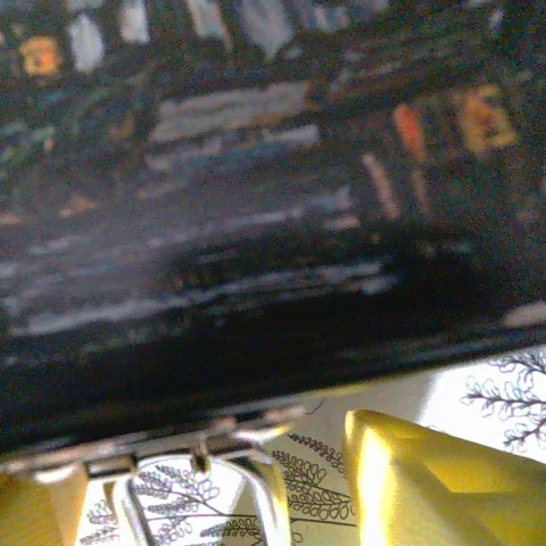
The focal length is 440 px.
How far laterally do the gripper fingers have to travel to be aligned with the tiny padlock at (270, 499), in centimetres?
right by 1.2
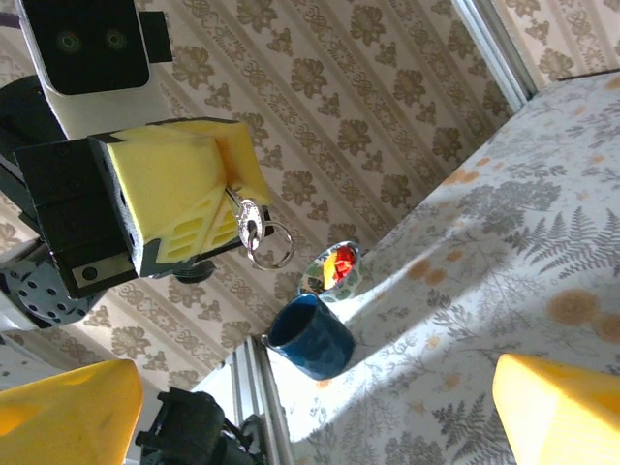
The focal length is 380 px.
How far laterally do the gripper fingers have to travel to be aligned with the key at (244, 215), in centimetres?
left by 2.2
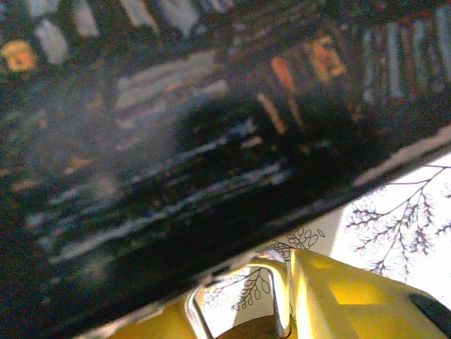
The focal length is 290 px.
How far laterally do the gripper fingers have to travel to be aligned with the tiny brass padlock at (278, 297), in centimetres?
right by 1.1
